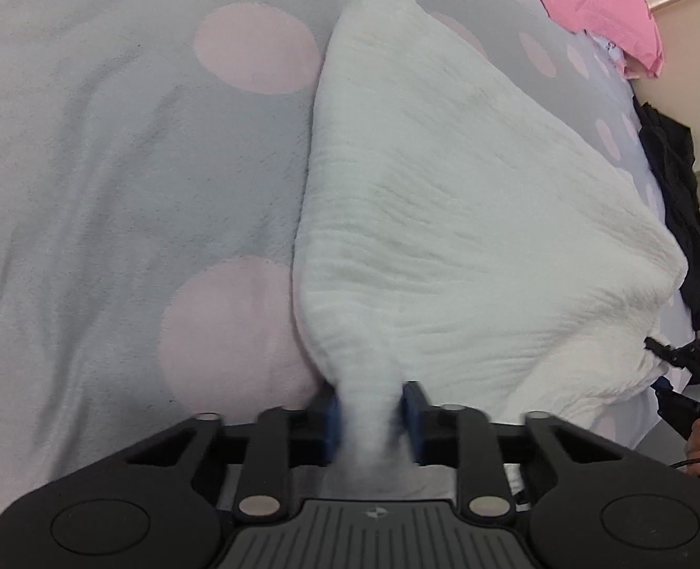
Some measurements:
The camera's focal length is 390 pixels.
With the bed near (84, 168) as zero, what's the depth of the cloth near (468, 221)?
It's 7.0 centimetres deeper.

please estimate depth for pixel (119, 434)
Looks like 10.9 centimetres.

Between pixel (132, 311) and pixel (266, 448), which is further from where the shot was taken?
Pixel (132, 311) is deeper.

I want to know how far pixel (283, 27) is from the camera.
It's roughly 17.7 centimetres from the lens.

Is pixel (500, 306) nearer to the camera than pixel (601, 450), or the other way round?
That's pixel (601, 450).

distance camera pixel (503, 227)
Estimated at 19.7 centimetres.

